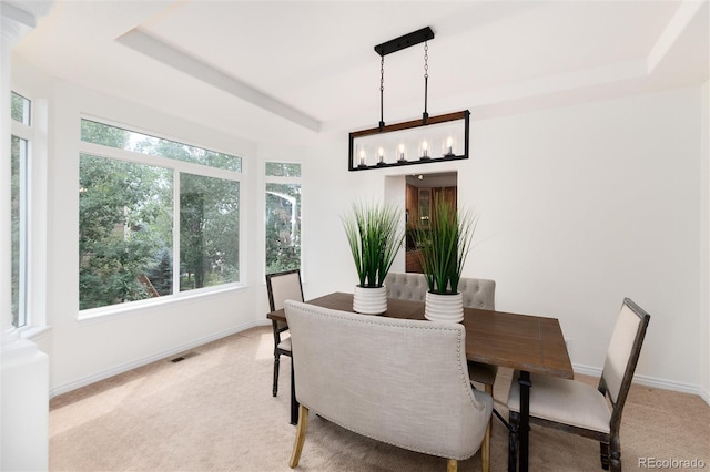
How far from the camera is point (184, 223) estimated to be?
3701 millimetres

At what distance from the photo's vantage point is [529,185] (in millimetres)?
3254

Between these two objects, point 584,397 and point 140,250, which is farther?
point 140,250

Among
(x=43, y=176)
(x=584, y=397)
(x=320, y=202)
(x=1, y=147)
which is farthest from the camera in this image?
(x=320, y=202)

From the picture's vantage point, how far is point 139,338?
10.4ft

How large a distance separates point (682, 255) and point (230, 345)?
14.6 ft

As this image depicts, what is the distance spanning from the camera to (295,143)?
443 cm

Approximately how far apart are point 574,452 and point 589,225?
6.46 feet

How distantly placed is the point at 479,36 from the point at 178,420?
3.40 m

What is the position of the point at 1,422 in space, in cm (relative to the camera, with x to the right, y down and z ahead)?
(-147, 78, 135)

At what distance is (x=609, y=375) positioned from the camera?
1755mm

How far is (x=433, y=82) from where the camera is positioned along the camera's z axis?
2982 mm

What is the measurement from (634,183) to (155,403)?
4354 mm

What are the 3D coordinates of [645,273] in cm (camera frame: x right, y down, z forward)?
(254, 32, 284)

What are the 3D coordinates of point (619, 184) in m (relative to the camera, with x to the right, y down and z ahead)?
(2.37, -0.46, 2.91)

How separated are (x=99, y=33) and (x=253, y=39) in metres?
0.92

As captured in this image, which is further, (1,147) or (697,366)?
(697,366)

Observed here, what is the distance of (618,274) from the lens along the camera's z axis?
9.61 feet

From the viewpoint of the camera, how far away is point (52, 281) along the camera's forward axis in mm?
2611

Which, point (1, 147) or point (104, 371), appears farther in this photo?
point (104, 371)

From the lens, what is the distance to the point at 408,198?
4703 mm

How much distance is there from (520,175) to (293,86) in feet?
7.91

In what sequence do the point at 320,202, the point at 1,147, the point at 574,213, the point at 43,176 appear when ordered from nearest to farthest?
the point at 1,147 → the point at 43,176 → the point at 574,213 → the point at 320,202
